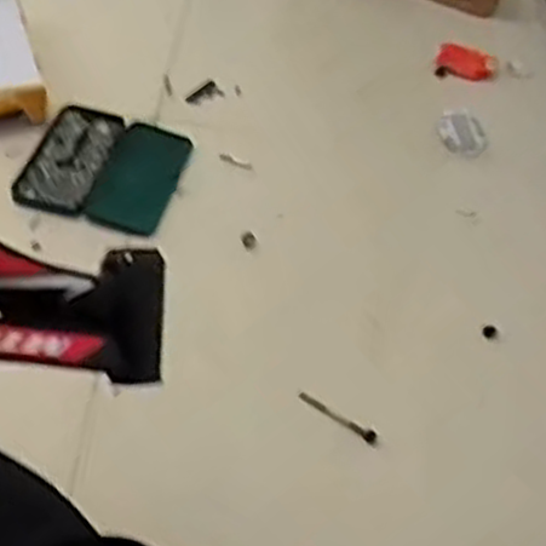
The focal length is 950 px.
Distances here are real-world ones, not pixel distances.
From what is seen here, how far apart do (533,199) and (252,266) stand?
489 mm

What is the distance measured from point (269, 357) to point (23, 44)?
0.725 meters

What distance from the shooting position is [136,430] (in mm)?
1236

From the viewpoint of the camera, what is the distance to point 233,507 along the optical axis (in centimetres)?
123.3

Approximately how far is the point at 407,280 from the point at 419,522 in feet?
1.283

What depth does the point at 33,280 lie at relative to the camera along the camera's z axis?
2.616 feet

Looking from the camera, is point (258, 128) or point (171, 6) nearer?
point (258, 128)

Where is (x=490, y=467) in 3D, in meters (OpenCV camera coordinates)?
(0.261, 0.232, 1.221)

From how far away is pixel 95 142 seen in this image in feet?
5.071

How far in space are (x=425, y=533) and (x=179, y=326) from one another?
0.390 m

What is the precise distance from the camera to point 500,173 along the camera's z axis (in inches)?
65.21

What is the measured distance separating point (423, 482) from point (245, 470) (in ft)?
0.714

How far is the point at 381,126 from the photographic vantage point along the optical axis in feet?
5.695

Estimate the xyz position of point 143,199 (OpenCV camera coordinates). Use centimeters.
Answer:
(-20.3, -11.6, 148.3)

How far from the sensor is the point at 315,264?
1481 millimetres

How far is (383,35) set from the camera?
6.062 feet

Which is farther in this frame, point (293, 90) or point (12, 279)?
point (293, 90)

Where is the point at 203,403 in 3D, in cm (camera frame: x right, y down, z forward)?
(-9.0, 16.7, 125.4)

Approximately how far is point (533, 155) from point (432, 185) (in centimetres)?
20.7

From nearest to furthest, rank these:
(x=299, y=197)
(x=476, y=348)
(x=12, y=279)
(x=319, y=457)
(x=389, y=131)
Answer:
(x=12, y=279) → (x=319, y=457) → (x=476, y=348) → (x=299, y=197) → (x=389, y=131)

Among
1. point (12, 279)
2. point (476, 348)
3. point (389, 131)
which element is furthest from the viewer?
point (389, 131)

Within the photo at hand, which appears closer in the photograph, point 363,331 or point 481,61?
point 363,331

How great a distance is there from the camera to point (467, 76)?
5.918 feet
